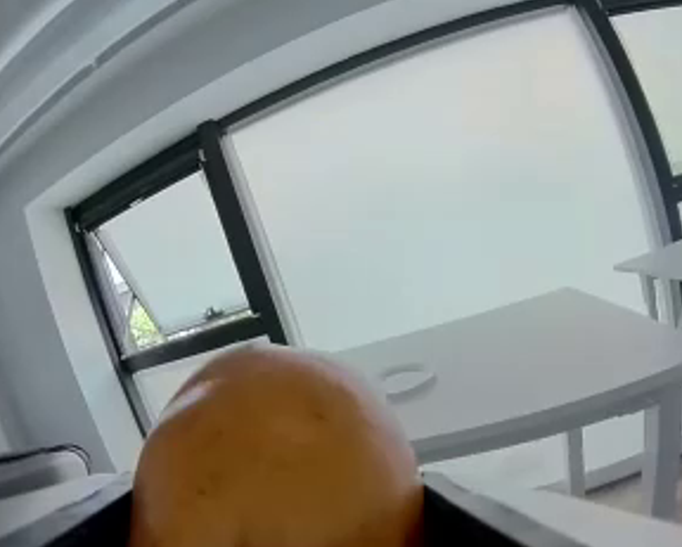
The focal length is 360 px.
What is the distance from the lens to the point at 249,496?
0.07 metres

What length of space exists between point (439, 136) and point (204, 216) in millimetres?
1019

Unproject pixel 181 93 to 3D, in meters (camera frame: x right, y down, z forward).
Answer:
(-0.521, -0.621, 1.066)

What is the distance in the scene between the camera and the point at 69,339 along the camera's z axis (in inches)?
50.13

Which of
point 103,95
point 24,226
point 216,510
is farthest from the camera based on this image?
point 24,226

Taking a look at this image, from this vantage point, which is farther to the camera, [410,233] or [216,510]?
[410,233]

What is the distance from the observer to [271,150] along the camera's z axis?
4.550 ft

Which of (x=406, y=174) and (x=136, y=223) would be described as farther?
(x=136, y=223)

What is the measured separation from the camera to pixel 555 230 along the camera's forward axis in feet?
4.17

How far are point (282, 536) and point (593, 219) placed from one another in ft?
5.07

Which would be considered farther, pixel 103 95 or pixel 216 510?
pixel 103 95

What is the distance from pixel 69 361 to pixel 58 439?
1.616ft

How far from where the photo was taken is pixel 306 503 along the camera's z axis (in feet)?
0.22

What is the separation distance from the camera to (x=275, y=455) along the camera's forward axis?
0.07 meters

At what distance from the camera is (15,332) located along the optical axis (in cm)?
128.9

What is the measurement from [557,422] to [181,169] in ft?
4.89

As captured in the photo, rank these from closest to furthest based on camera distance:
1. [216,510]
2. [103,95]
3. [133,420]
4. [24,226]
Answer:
[216,510]
[103,95]
[24,226]
[133,420]

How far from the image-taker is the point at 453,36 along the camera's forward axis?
1.21m

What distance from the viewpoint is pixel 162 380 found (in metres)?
1.54

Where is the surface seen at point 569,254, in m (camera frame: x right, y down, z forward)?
(0.859, -0.077, 1.270)

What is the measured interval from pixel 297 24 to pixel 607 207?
1263 millimetres

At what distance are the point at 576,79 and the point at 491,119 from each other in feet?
1.29

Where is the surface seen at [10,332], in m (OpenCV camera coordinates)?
(-1.616, 0.280, 1.298)
